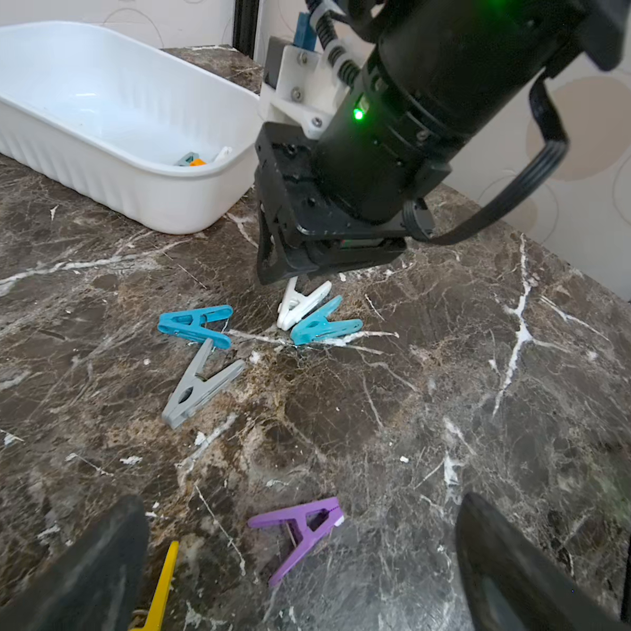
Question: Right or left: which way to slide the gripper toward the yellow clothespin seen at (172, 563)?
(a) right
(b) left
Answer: (b) left

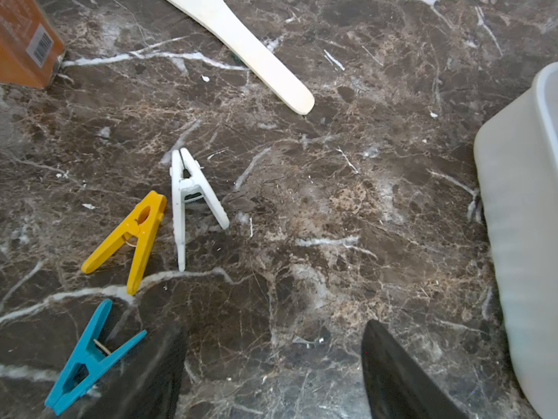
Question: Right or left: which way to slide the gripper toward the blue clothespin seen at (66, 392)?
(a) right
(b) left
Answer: (b) left

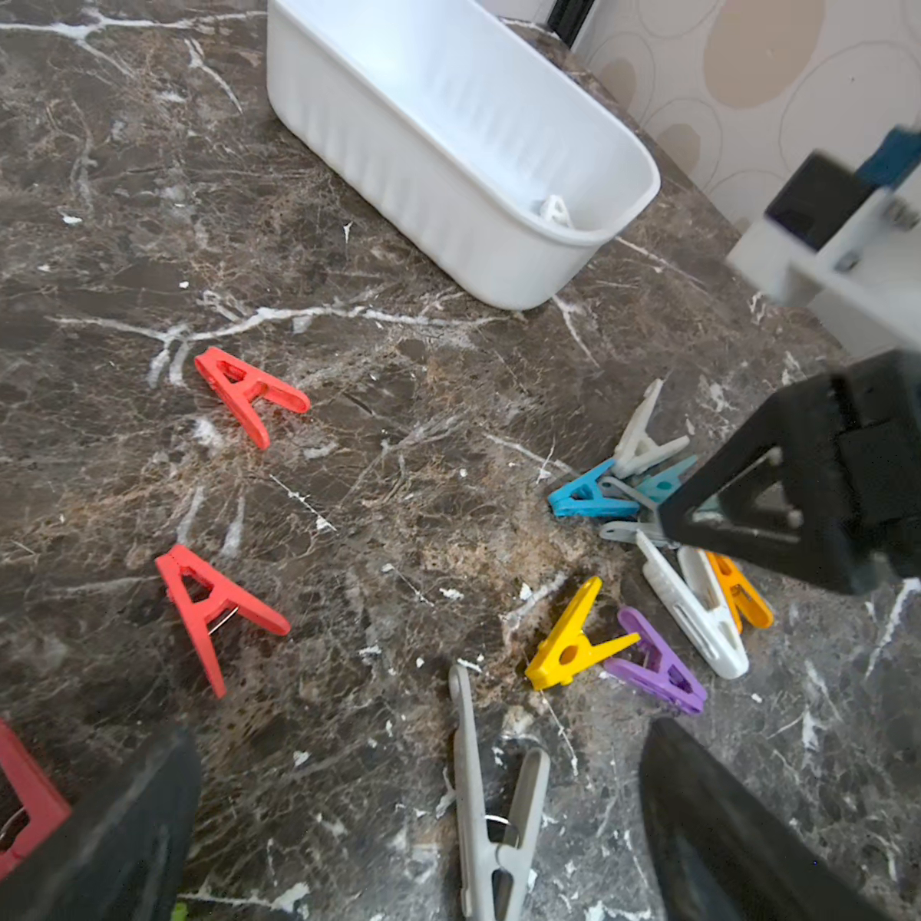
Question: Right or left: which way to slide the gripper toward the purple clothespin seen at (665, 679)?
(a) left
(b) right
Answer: (b) right

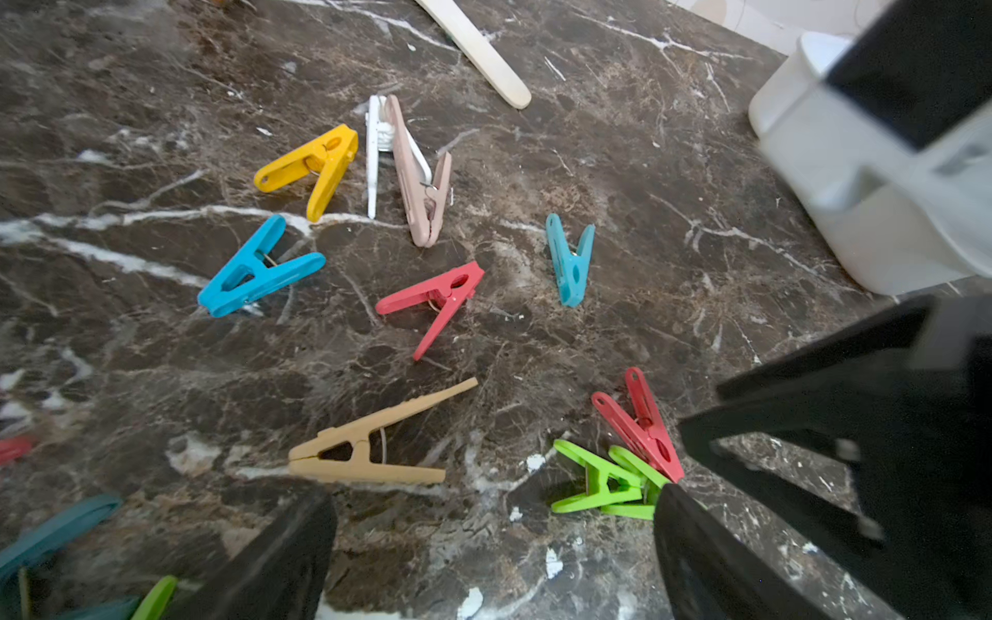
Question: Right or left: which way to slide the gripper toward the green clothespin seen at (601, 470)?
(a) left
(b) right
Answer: (b) right

